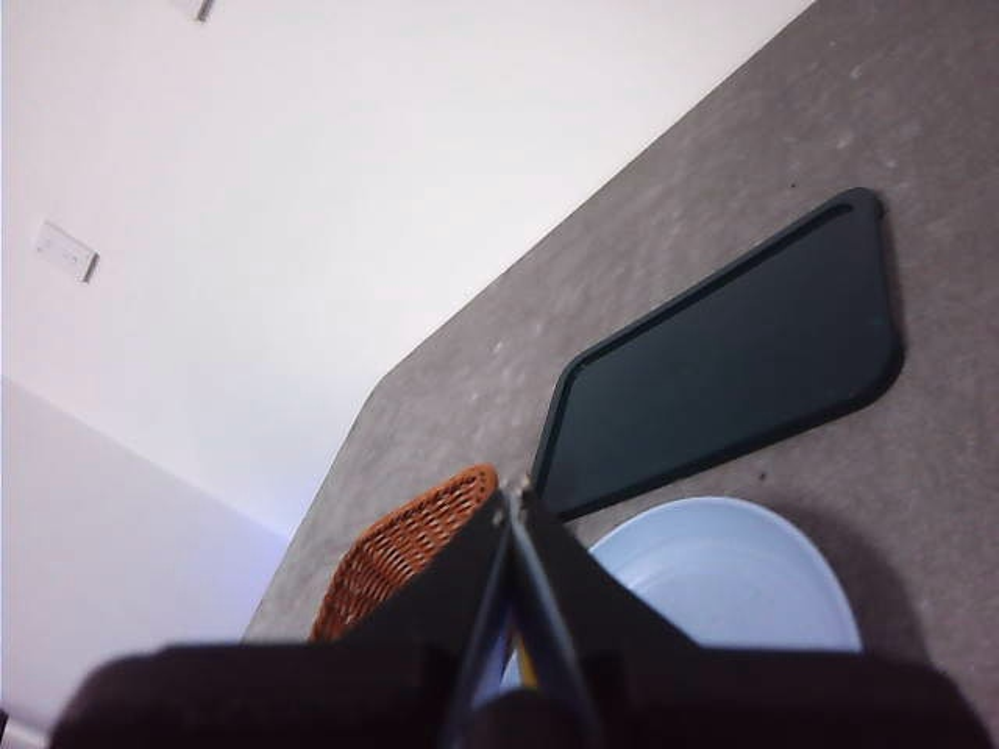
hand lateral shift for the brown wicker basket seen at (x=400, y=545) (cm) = 8.5 to the left
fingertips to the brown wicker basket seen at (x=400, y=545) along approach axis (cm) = 34.9
